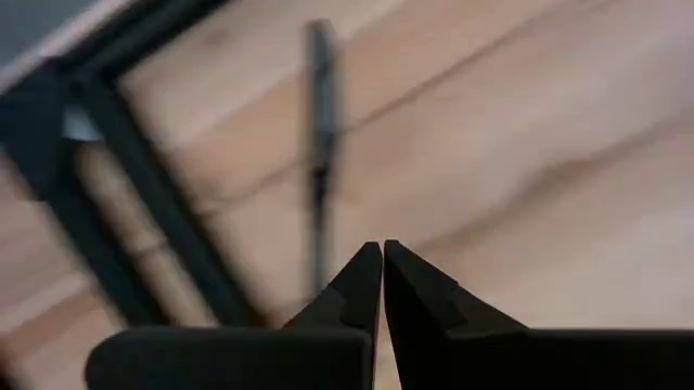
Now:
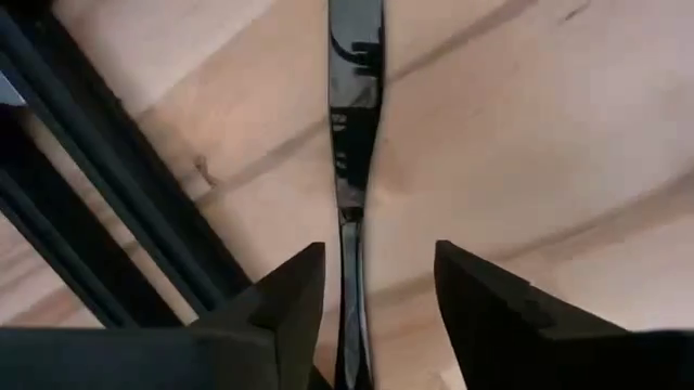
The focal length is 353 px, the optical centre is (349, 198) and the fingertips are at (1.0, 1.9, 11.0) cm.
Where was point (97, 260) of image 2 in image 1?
[121, 263]
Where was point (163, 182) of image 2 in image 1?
[181, 200]
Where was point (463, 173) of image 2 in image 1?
[392, 192]
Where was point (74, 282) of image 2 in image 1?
[99, 282]
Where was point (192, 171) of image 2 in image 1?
[203, 192]
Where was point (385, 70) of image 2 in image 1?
[341, 125]
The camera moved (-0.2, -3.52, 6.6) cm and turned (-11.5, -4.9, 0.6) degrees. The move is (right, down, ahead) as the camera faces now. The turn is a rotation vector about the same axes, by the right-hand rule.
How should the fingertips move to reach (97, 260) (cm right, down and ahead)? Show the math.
Same point in image 1: (121, 263)
Lens distortion: small
With the camera's turn undone = (121, 263) rotated by (11.5, 4.9, -0.6) degrees = (165, 192)
Shift in x = 165 - 97 = 68 px
Pixels from centre = 165 - 349 = -184 px
Depth = (focal length · move right - pixels from centre · move ahead) / shift = (353 · (-0.2) - (-184) · 6.6) / 68 = (-70.6 - (-1214.4)) / 68 = 1143.8 / 68 = 16.8 cm
Right of the camera ≈ -12.2 cm
Down from the camera ≈ 3.0 cm
From the fingertips = (right, down, depth) - fingertips = (-12.2, 3.0, 16.8) - (1.0, 1.9, 11.0) = (-13.2, 1.1, 5.8) cm
Would the fingertips close on that exact spot? no
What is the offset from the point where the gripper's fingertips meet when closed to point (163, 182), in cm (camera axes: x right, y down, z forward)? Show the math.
Same point in image 1: (181, 200)
Lens distortion: small
With the camera's turn undone = (181, 200) rotated by (11.5, 4.9, -0.6) degrees = (214, 131)
Shift in x = 214 - 163 = 51 px
Pixels from centre = 214 - 349 = -135 px
Depth = (focal length · move right - pixels from centre · move ahead) / shift = (353 · (-0.2) - (-135) · 6.6) / 51 = (-70.6 - (-891)) / 51 = 820.4 / 51 = 16.1 cm
Right of the camera = (x - centre x) · depth / focal length = (163 - 349) · 16.1 / 353 = -8.5 cm
Down from the camera = (y - centre y) · depth / focal length = (182 - 198) · 16.1 / 353 = -0.7 cm
From the fingertips = (right, down, depth) - fingertips = (-8.5, -0.7, 16.1) - (1.0, 1.9, 11.0) = (-9.5, -2.6, 5.1) cm
Would the fingertips close on that exact spot? no
